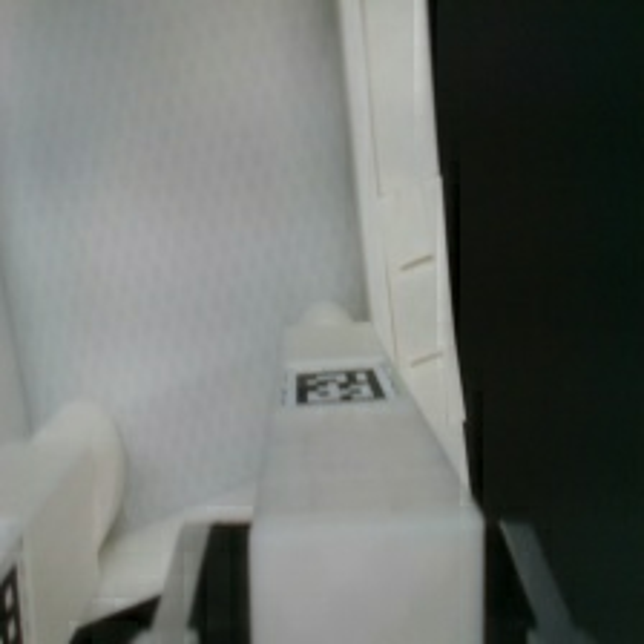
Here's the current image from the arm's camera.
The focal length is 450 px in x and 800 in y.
I need the actual distance from pixel (104, 360) to pixel (564, 389), not the on-screen one. Answer in centimetres. Tell me briefly. Around 19.2 cm.
Could you estimate how far pixel (429, 332) is from the camera? Answer in centimetres. Tell me briefly. Maybe 16.3 cm.
How far is pixel (148, 107) from pixel (389, 205)? Answer in centimetres. Tell me briefly. Looks like 9.6 cm.
Depth of pixel (389, 205) from the viewer? Answer in centimetres. Tell me briefly. It's 15.9 cm away.
Please tell me the depth of pixel (484, 84) as seen from the camera. Answer in centimetres. Tell me briefly. Depth: 18.1 cm.
From the viewpoint of this shot, is pixel (564, 389) under 10 cm away? Return a boolean. False
Next, the distance between pixel (50, 291) and pixel (429, 332). Answer in centimetres. Tell me briefly. I get 14.9 cm.
